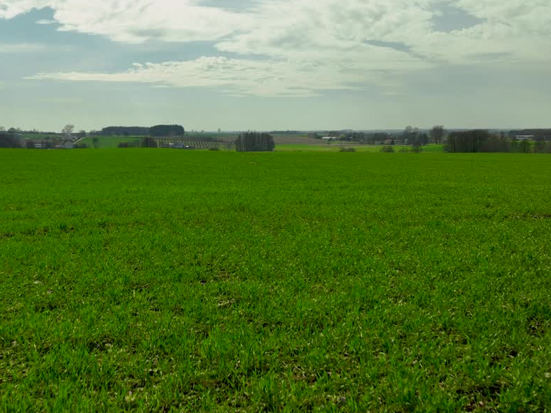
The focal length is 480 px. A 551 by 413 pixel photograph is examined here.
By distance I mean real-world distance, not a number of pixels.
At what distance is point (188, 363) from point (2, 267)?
7.33 metres

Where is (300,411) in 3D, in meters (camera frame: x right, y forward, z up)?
(0.28, 5.66, -2.43)

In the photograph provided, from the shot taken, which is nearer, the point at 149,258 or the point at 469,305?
the point at 469,305

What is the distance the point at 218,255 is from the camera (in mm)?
13201

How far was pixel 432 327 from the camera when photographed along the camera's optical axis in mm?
8322

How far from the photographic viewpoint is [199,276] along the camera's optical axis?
11227 millimetres

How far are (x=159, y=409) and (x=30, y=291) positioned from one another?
554 centimetres

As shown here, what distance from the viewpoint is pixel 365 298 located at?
9.76 metres

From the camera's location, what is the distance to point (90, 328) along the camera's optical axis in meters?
7.74

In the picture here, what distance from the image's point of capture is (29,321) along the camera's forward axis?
7.89 meters

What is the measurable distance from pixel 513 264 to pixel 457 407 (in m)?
7.79

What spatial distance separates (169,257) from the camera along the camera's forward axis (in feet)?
42.0

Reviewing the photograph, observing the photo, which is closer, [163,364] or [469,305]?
[163,364]

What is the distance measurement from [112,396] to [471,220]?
1750cm

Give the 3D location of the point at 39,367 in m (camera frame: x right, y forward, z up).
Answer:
(-3.29, 6.31, -2.25)

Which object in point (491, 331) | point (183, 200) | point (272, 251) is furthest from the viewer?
point (183, 200)

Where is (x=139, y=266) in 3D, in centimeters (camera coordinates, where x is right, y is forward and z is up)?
(-348, 1187, -153)

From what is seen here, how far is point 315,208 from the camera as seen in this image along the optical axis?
23037 mm

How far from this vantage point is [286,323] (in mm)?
8335

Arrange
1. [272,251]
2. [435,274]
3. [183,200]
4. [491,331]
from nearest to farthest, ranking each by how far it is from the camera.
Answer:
[491,331], [435,274], [272,251], [183,200]

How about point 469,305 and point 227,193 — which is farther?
point 227,193

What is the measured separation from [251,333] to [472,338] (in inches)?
139

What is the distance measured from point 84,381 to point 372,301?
569cm
